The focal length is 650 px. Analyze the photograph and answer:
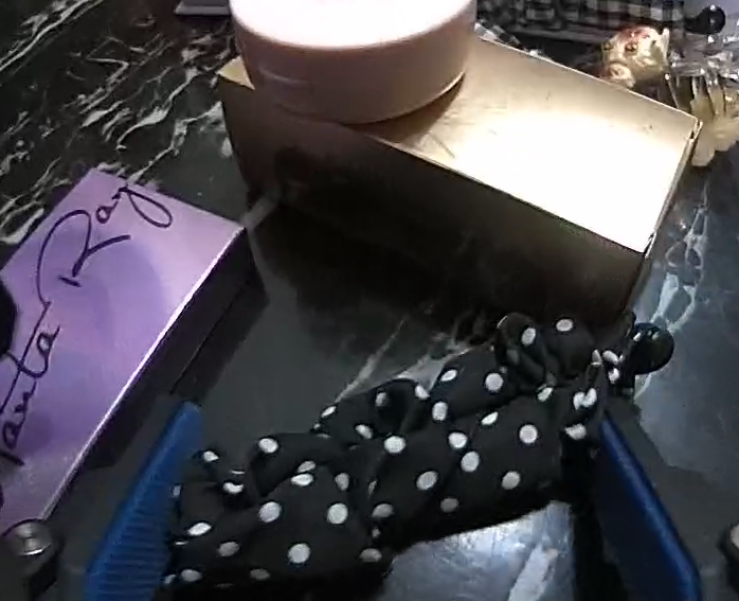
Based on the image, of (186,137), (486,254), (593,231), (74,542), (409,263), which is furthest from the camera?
(186,137)

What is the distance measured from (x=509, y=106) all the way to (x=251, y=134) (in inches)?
2.26

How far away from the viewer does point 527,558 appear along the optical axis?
4.48 inches

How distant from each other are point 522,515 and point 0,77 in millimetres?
227

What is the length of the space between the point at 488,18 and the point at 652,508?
0.141 m

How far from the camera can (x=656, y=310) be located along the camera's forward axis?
0.141m

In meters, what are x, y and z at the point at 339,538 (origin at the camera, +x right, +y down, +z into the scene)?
(-0.005, 0.039, 0.102)

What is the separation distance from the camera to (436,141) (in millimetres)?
119

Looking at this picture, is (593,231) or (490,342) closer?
(593,231)

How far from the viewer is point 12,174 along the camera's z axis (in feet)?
0.582

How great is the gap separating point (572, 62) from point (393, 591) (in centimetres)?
14.4

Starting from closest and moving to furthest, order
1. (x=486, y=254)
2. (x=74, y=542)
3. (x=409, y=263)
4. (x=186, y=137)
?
(x=74, y=542) < (x=486, y=254) < (x=409, y=263) < (x=186, y=137)

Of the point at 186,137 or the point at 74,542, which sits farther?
the point at 186,137

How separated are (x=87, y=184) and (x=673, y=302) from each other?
14.5cm

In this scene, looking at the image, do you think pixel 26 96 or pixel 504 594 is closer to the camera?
pixel 504 594

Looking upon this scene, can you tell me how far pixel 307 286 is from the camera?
150mm

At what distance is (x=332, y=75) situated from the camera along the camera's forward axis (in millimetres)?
109

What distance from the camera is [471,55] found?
130 mm

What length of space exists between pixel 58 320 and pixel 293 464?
6.0 cm

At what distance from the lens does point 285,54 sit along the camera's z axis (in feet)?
0.355

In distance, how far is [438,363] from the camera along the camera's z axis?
0.452ft

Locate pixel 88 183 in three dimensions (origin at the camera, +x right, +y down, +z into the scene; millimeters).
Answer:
(-70, -28, 150)

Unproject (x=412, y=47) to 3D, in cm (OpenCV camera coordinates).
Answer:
(0.7, -4.4, 10.7)
